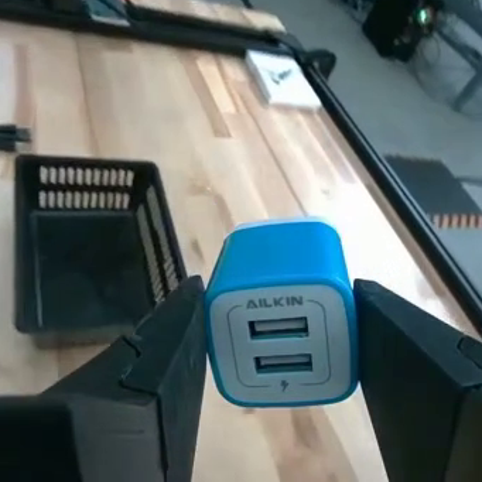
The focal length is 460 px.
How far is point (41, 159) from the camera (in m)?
0.357
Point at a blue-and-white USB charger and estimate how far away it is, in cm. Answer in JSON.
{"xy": [279, 296], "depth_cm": 9.3}
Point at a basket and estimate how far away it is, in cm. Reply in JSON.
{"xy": [99, 262], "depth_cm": 37.3}
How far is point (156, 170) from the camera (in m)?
0.393
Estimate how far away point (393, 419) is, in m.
0.080
